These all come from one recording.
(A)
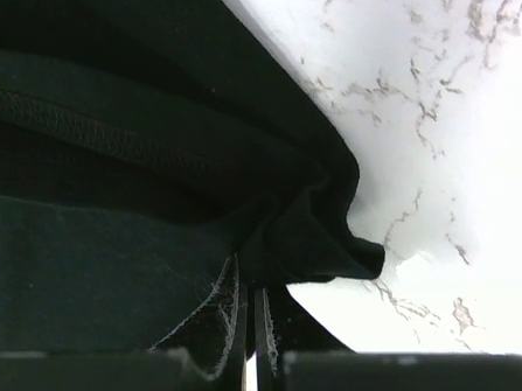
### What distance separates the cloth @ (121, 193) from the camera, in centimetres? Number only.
14.4

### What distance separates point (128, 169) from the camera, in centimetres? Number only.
14.3

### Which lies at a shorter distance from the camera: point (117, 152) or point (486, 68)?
point (486, 68)

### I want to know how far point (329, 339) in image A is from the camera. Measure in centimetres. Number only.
8.4

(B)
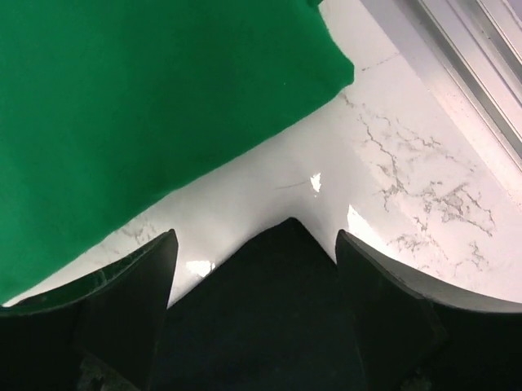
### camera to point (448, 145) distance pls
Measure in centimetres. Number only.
15.1

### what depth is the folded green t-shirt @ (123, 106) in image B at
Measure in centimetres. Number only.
13.2

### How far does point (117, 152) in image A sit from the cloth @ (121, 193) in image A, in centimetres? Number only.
1.3

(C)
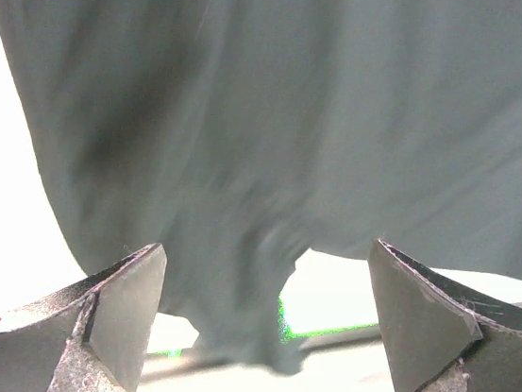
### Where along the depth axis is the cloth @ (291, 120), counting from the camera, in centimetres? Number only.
26.5

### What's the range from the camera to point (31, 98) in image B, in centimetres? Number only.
13.0

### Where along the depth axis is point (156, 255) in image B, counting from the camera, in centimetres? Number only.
12.0

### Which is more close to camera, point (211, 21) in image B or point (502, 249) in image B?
point (211, 21) in image B

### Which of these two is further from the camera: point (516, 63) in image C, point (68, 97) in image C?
point (516, 63) in image C

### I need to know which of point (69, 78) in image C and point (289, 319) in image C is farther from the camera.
point (289, 319) in image C

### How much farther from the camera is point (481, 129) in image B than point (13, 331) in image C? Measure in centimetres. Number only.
8.2

